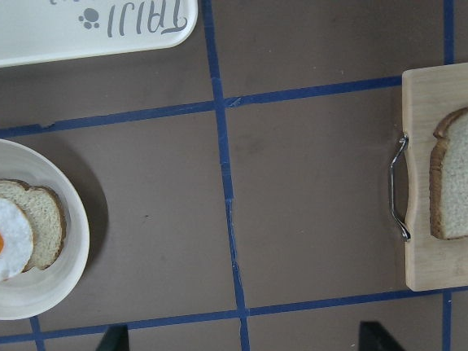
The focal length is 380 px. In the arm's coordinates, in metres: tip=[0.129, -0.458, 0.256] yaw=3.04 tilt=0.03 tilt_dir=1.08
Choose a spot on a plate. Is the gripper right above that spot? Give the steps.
Plate: at (24, 300)
Where the gripper would land: (227, 214)
Error right in the picture ≈ -0.231 m
Error up in the picture ≈ -0.093 m
Picture right, in the arm's axes = (cos(yaw), sin(yaw)) = (cos(3.04), sin(3.04)) = (-0.995, 0.101)
Picture up, in the arm's axes = (-sin(yaw), cos(yaw)) = (-0.101, -0.995)
Move = error right * picture right + error up * picture up = -0.231 * (-0.995, 0.101) + (-0.093) * (-0.101, -0.995) = (0.239, 0.069) m
Target = tip + move = (0.129, -0.458) + (0.239, 0.069) = (0.368, -0.389) m
Length of the move = sqrt(0.239^2 + 0.069^2) = 0.249 m
Lined up (within 0.02 m)? 0.249 >= 0.02, so no
